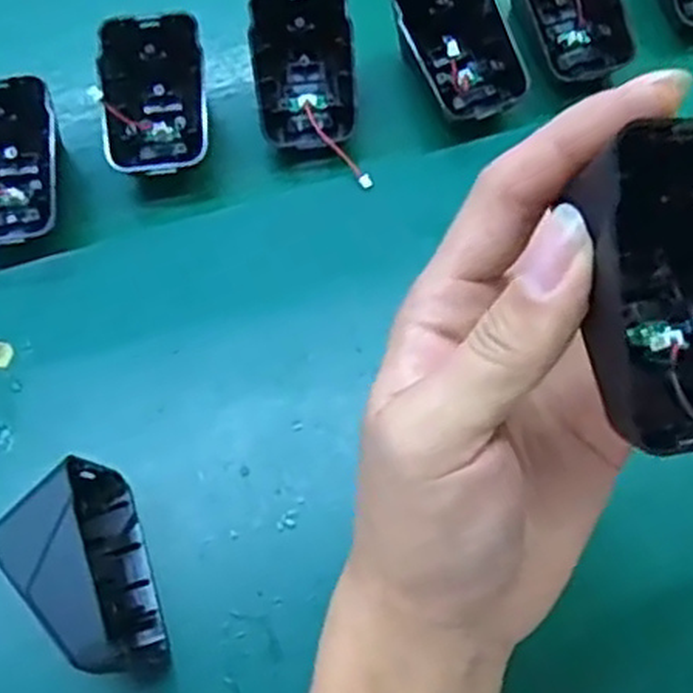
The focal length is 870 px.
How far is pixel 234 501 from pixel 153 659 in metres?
0.06

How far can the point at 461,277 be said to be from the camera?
8.47 inches

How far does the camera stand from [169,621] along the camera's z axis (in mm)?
305

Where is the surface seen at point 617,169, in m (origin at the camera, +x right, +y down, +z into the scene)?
(0.055, -0.036, 0.175)

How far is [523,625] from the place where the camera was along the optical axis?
23.3 centimetres

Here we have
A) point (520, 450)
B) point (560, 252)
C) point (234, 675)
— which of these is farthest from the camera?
point (234, 675)

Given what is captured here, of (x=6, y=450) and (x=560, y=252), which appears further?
(x=6, y=450)

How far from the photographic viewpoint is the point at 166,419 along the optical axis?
337 millimetres

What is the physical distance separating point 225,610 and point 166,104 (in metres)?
0.23

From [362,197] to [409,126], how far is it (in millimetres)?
62

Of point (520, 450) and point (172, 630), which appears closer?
point (520, 450)

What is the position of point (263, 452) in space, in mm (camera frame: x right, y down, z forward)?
(-31, 40, 329)

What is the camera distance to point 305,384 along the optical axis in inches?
13.32

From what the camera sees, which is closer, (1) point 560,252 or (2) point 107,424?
(1) point 560,252

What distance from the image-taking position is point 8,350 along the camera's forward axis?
0.35 metres

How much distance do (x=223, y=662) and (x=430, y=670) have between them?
0.10 metres

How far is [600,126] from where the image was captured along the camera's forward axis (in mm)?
187

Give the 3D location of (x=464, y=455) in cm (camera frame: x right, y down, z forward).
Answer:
(2.7, 2.5, 19.5)

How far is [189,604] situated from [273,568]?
31 mm

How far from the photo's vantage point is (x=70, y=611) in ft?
0.90

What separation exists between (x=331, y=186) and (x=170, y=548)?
0.17 metres

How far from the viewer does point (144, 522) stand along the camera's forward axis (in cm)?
31.8

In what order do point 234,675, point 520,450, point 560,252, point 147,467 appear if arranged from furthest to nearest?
point 147,467
point 234,675
point 520,450
point 560,252
